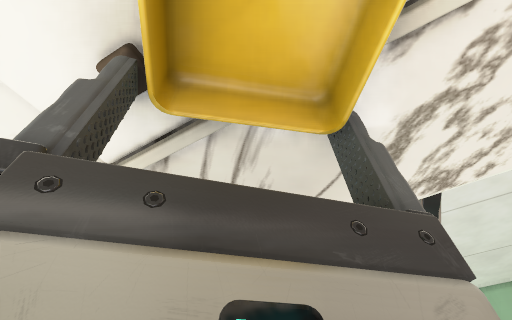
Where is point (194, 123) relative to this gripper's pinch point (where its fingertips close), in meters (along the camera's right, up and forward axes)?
(-0.031, -0.010, 0.015)

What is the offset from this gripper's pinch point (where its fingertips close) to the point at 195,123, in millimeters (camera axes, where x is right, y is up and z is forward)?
(-30, -10, 15)

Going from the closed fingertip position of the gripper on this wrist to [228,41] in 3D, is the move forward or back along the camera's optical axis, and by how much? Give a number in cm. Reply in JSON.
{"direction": "back", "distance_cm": 2.4}

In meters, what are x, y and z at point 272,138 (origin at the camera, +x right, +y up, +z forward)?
(0.012, 0.015, 0.190)

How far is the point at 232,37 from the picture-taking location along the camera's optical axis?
0.12 metres

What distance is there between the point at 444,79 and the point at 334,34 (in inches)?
3.47

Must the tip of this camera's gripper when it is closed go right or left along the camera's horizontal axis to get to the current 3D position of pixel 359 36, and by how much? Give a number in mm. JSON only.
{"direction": "right", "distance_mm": 52}

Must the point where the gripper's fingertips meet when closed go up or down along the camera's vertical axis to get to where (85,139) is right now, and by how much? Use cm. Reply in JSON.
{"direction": "down", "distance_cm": 2.6}

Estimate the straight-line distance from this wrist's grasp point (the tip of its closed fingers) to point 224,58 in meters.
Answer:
0.03

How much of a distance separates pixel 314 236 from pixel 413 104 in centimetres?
15.2

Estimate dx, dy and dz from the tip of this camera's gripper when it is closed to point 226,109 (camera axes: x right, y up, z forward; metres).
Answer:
(-0.007, -0.009, -0.022)

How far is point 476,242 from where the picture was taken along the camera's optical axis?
1663 millimetres

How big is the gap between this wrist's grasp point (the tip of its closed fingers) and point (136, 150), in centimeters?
9.5

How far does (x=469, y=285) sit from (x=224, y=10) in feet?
0.41

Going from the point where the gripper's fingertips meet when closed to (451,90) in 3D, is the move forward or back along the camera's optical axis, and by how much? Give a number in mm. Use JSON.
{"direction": "forward", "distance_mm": 19}

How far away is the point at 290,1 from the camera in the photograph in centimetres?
11.4

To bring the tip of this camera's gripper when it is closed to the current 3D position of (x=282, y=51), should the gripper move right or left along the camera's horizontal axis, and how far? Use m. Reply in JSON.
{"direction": "right", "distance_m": 0.020}

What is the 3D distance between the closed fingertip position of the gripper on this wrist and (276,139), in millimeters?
50

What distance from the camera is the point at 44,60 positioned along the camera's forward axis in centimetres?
14.1

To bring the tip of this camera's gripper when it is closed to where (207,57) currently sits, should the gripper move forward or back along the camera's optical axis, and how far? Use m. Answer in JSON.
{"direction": "back", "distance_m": 0.019}
